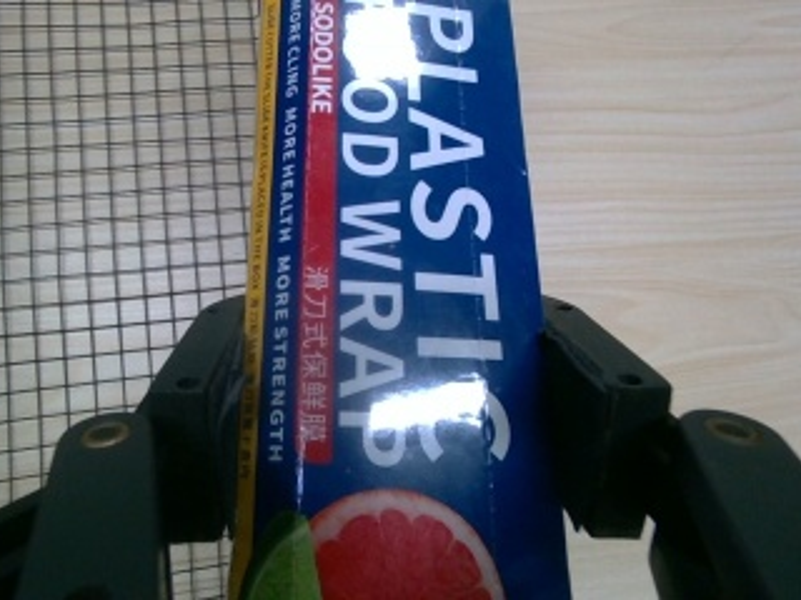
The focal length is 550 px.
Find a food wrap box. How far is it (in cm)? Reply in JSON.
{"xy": [396, 506], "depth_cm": 7.6}
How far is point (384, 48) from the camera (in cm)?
10.0
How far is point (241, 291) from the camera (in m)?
0.274
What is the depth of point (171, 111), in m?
0.277
